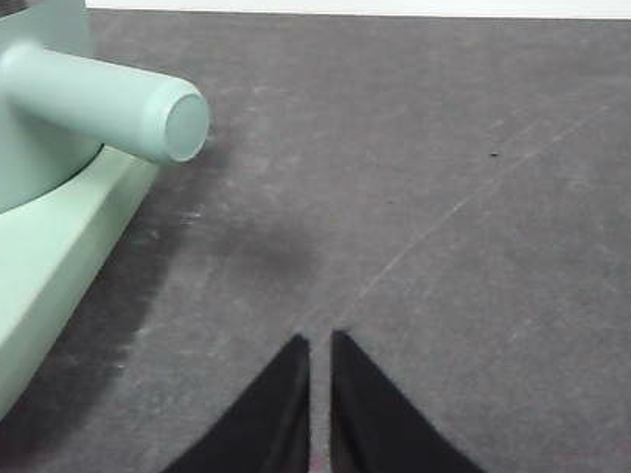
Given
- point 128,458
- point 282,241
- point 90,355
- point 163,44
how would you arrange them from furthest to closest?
point 163,44 → point 282,241 → point 90,355 → point 128,458

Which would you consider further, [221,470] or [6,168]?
[6,168]

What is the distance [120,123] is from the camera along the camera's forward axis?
9.62 inches

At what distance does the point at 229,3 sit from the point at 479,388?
1.781ft

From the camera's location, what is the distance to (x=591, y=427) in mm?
278

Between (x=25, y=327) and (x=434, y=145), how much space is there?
303 mm

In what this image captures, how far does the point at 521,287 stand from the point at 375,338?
8.3cm

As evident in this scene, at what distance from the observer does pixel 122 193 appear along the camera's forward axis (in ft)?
1.072

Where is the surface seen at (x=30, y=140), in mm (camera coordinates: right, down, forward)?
(-119, -40, 292)

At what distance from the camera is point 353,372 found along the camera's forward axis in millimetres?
105

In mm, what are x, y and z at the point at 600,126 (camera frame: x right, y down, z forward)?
(202, -78, 492)

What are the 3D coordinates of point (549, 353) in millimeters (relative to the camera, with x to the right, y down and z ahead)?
(102, 51, 310)

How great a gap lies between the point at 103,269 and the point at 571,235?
0.249m

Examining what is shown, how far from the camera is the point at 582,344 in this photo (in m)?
0.314

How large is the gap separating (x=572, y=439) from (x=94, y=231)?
0.210 m

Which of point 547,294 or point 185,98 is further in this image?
point 547,294

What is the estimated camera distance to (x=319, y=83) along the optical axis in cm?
56.4

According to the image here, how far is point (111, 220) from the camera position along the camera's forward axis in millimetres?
318

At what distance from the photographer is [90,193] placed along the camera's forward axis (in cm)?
31.2

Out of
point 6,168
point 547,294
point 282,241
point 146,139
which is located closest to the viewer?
point 146,139

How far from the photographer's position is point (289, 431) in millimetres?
93

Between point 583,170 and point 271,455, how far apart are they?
15.90 inches

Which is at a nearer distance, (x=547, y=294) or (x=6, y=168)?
(x=6, y=168)
